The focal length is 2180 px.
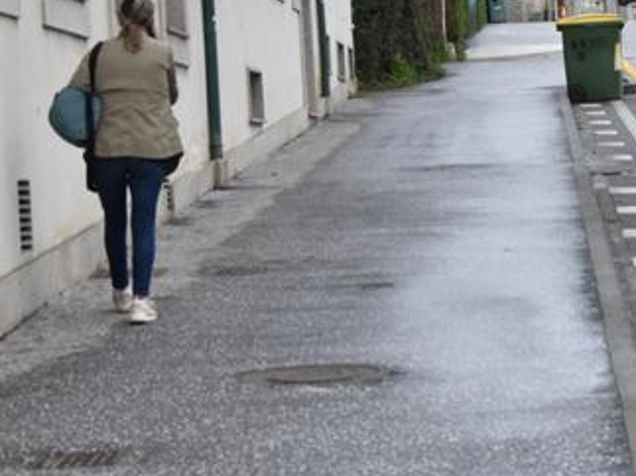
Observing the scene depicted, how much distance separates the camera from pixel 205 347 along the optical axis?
1015 cm

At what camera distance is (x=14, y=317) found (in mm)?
11085

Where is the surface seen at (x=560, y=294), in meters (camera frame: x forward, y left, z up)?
(11.24, -1.26, -0.29)

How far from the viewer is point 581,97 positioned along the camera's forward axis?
28.7 m

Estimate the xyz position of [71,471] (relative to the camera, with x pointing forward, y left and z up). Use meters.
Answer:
(7.45, 0.83, -0.79)

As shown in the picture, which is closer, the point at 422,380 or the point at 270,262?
the point at 422,380

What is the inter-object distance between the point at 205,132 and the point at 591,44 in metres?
10.9

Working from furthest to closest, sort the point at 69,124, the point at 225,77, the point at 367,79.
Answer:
the point at 367,79 → the point at 225,77 → the point at 69,124

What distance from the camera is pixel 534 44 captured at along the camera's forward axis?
55172 mm

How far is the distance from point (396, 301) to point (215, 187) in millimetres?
7594

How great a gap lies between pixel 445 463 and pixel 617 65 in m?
21.7

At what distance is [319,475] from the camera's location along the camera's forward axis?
282 inches

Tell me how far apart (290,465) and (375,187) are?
10.8m

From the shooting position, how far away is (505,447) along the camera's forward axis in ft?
24.5

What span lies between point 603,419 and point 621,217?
7.07 m

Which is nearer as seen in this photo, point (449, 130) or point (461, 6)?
point (449, 130)

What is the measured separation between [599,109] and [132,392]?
18.9m

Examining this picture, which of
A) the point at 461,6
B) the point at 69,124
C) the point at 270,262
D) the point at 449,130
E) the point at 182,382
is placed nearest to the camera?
the point at 182,382

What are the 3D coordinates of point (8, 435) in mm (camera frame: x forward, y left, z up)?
(8178, 1144, -733)

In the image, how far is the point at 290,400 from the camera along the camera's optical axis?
28.2 feet

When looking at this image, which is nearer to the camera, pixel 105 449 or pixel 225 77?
pixel 105 449

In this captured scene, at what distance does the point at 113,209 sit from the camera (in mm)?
11180

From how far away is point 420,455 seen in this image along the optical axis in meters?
7.40
